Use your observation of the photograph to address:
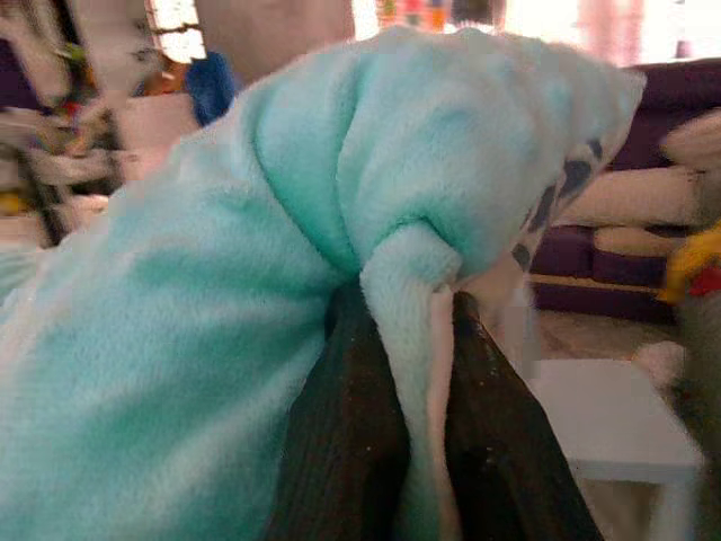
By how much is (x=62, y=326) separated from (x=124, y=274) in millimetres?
13

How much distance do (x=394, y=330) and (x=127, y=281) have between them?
0.162ft

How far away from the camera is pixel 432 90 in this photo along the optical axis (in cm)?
8.6

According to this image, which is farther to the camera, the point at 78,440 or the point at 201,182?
the point at 201,182

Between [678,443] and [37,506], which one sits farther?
[678,443]

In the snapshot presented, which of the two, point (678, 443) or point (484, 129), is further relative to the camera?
point (678, 443)

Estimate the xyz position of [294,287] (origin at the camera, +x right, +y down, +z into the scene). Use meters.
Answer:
(-0.013, 0.004, 0.091)

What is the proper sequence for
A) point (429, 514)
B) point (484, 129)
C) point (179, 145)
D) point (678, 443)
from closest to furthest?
point (429, 514) → point (484, 129) → point (179, 145) → point (678, 443)

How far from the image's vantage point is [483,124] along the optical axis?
0.082 metres

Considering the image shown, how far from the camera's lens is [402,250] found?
0.232 feet

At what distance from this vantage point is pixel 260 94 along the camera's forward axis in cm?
10.7

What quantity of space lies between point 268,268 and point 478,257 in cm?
3.9

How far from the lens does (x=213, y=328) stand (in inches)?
3.08

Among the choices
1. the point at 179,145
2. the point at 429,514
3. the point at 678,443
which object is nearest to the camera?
the point at 429,514

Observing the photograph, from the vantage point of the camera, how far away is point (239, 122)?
0.103 m

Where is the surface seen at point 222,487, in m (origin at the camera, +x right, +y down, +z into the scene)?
(-0.021, 0.034, 0.070)

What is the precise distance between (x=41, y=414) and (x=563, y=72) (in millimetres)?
134

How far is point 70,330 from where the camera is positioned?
0.253 ft

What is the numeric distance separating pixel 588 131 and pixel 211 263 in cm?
11.3

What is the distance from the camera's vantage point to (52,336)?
7.7 centimetres

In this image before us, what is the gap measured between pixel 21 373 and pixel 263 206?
49mm

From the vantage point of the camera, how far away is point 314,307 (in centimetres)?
9.4

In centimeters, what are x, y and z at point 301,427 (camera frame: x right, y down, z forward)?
(-0.8, 2.1, 6.1)
